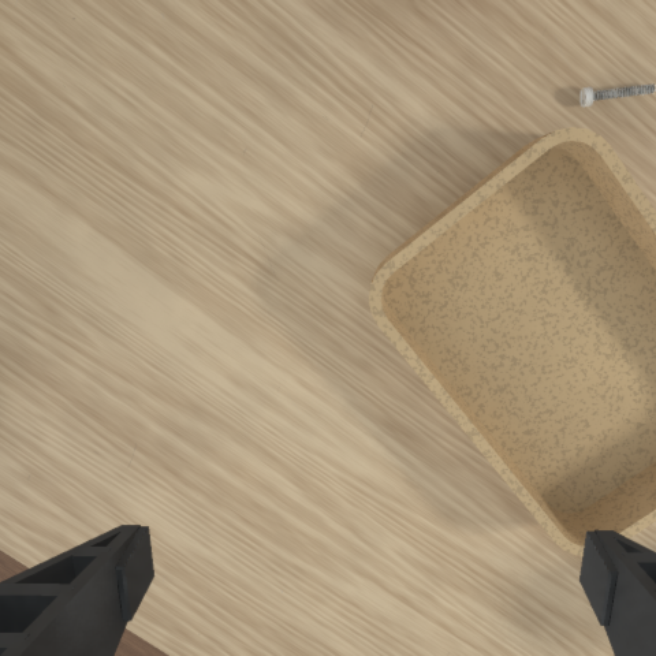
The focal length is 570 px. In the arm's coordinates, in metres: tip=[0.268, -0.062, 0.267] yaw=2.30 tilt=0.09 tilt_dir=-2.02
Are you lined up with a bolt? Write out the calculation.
Bolt: at (612, 93)
Where the gripper would land: (384, 332)
Gap right in the picture ≈ 0.138 m
Gap up in the picture ≈ 0.148 m
Picture right, in the arm's axes = (cos(yaw), sin(yaw)) = (cos(2.30), sin(2.30)) = (-0.666, 0.746)
Picture up, in the arm's axes = (-sin(yaw), cos(yaw)) = (-0.746, -0.666)
Move = gap right × picture right + gap up × picture up = 0.138 × (-0.666, 0.746) + 0.148 × (-0.746, -0.666) = (-0.202, 0.004) m
New position = tip + move = (0.268, -0.062) + (-0.202, 0.004) = (0.066, -0.058) m
Length of the move = √((-0.202)² + 0.004²) = 0.202 m
Lined up (within 0.02 m)? 0.202 ≥ 0.02, so no
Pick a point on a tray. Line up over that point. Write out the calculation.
Tray: at (577, 342)
Where the gripper would land: (384, 332)
Gap right in the picture ≈ 0.132 m
Gap up in the picture ≈ -0.012 m
Picture right, in the arm's axes = (cos(yaw), sin(yaw)) = (cos(2.30), sin(2.30)) = (-0.666, 0.746)
Picture up, in the arm's axes = (-sin(yaw), cos(yaw)) = (-0.746, -0.666)
Move = gap right × picture right + gap up × picture up = 0.132 × (-0.666, 0.746) + (-0.012) × (-0.746, -0.666) = (-0.079, 0.106) m
New position = tip + move = (0.268, -0.062) + (-0.079, 0.106) = (0.189, 0.044) m
Length of the move = √((-0.079)² + 0.106²) = 0.132 m
Lined up to begin with (within 0.02 m)? 0.132 ≥ 0.02, so no
